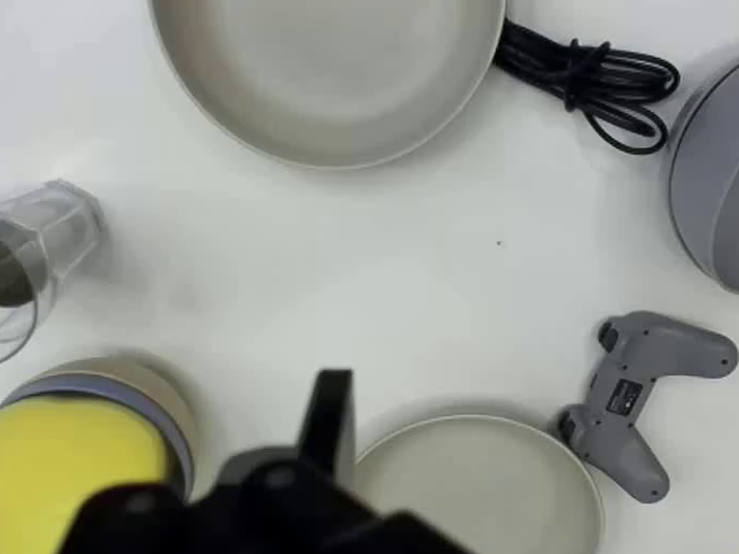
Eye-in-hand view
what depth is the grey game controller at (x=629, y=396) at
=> Approximately 59.1 cm.
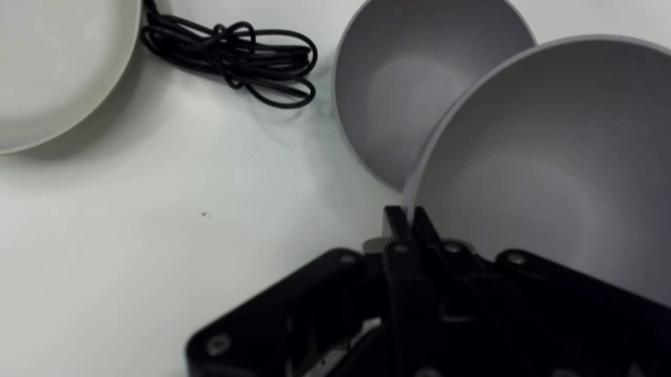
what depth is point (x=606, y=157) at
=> Approximately 22.0 cm.
